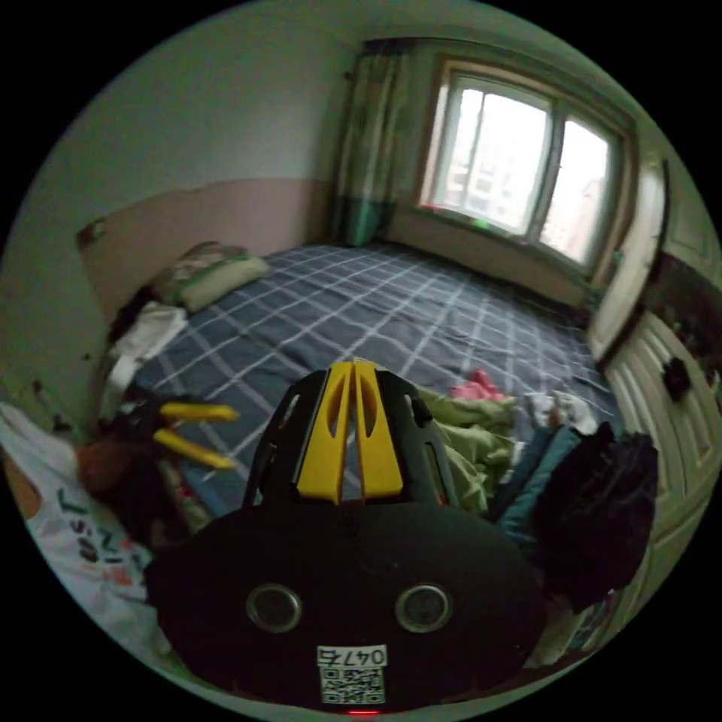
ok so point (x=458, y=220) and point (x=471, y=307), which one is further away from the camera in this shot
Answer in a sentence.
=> Point (x=458, y=220) is the farther one.
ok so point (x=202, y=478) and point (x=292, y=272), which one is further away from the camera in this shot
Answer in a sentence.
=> Point (x=292, y=272) is the farther one.
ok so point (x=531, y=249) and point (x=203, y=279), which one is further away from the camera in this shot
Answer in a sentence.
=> Point (x=531, y=249) is the farther one.
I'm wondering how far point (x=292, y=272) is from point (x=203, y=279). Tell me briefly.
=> About 62 centimeters.
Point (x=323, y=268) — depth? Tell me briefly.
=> Close to 147 centimeters.
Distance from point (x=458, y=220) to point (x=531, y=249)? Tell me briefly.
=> Estimated: 74 centimeters.
